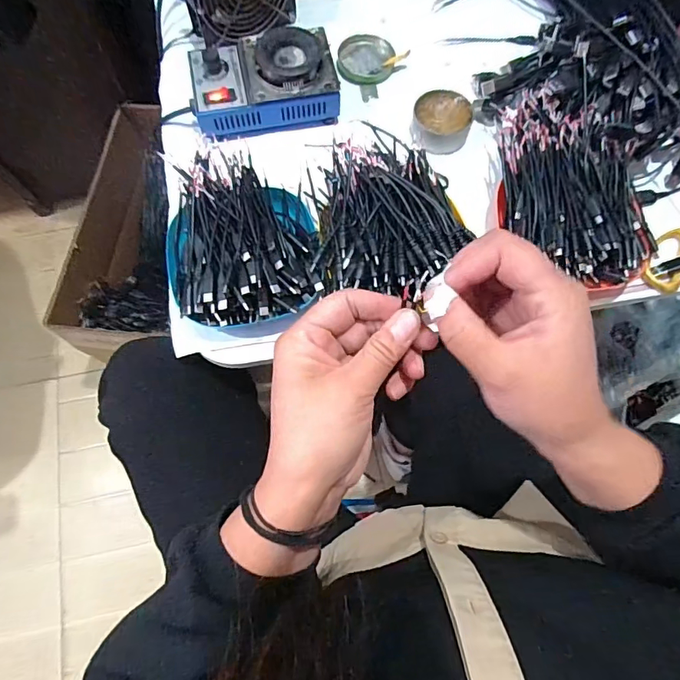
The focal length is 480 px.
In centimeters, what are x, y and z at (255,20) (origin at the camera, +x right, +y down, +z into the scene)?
(-9.7, -36.5, 54.3)

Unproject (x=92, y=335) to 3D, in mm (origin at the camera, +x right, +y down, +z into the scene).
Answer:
(-392, -8, 754)

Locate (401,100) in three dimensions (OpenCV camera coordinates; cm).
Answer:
(6.9, -26.9, 53.5)

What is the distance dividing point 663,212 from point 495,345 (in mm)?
408

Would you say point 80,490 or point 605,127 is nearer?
point 605,127

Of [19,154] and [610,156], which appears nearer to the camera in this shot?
[610,156]

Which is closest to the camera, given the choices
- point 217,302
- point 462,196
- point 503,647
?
point 503,647

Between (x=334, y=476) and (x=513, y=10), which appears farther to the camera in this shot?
(x=513, y=10)

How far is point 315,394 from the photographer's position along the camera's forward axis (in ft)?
0.82

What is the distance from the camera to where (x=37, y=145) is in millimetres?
874

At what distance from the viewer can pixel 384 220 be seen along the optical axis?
0.41 meters

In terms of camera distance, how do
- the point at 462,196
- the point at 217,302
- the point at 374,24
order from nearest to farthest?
1. the point at 217,302
2. the point at 462,196
3. the point at 374,24

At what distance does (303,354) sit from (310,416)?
34 millimetres

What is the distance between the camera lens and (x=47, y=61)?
723 millimetres

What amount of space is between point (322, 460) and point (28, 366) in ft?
3.25

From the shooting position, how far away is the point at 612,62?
45.8 cm

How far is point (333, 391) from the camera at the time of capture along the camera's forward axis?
0.25m

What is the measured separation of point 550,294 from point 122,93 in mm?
854

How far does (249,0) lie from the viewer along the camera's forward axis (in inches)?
20.69

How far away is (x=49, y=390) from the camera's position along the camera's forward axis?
92.9 cm

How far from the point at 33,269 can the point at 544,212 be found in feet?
3.37

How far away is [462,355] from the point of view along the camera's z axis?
0.797ft

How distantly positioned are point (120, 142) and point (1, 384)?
1.796 feet
